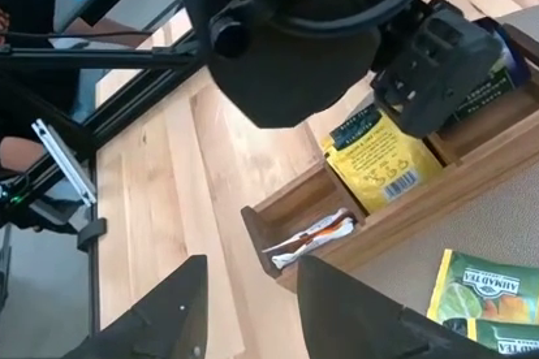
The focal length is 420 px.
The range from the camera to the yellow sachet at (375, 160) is 0.334 m.
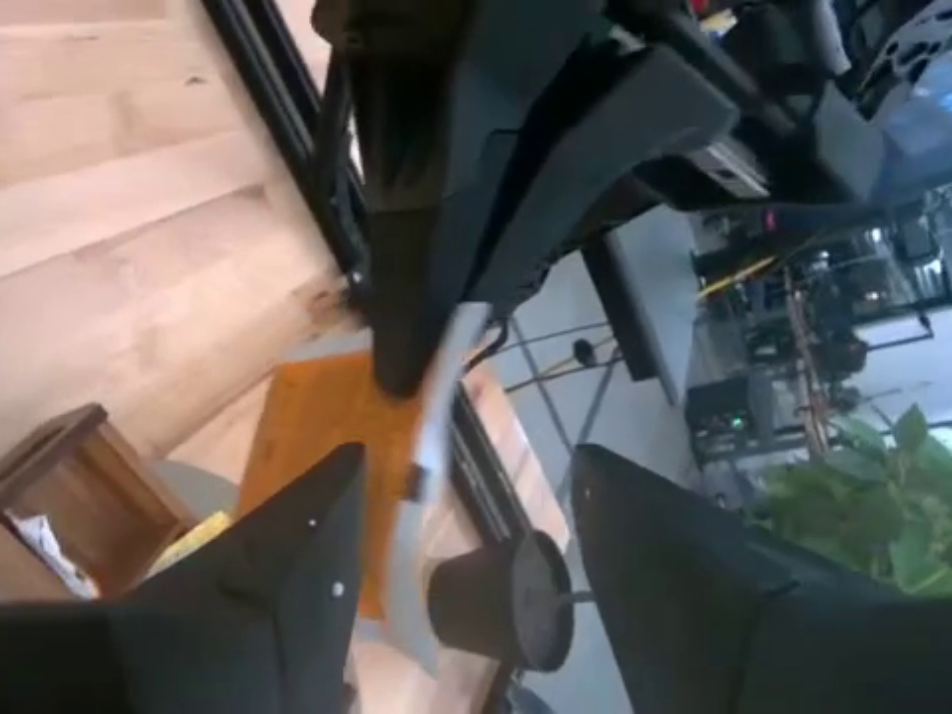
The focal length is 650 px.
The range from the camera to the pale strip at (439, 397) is 0.121 m.
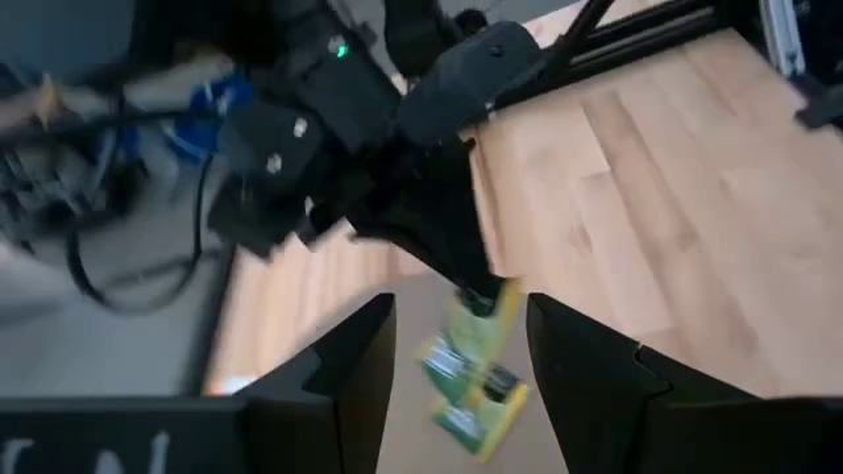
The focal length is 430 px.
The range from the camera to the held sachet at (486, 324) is 0.213 m.
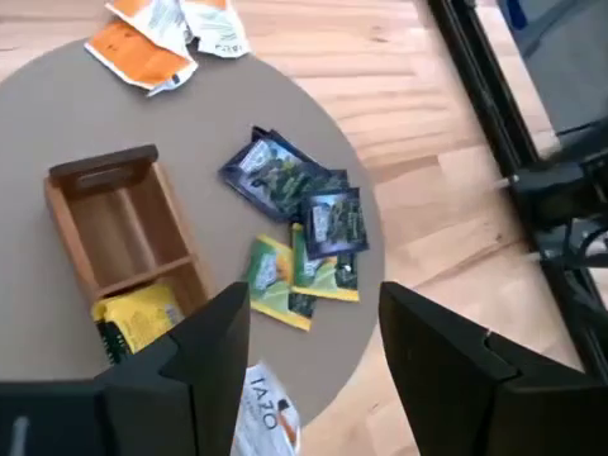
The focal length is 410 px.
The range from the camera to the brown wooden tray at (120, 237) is 0.312 m.
